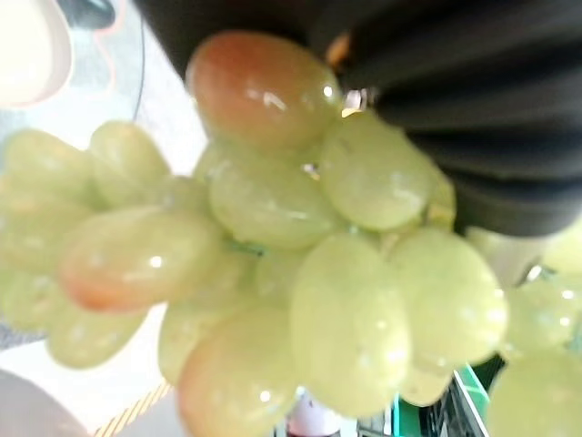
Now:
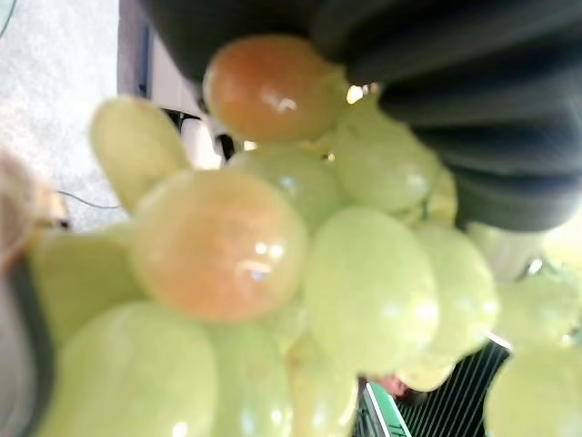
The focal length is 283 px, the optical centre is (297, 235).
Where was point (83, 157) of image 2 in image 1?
hidden
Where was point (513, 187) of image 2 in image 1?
on the gripper
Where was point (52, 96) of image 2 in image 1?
[164, 148]
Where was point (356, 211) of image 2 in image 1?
moved
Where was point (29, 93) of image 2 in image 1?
hidden
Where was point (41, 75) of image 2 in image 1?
[156, 132]
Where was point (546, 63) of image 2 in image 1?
on the gripper
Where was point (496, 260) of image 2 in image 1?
moved
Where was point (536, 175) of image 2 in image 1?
on the gripper
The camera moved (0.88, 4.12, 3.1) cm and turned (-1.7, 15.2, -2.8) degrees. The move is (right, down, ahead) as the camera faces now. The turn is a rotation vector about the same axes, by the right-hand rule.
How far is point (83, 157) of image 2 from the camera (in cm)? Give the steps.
Match in image 1: hidden, so can't triangulate
Estimated depth ≈ 111.5 cm
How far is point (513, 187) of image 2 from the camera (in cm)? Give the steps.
Match in image 1: it moves with the camera, so can't triangulate
Estimated depth ≈ 6.5 cm
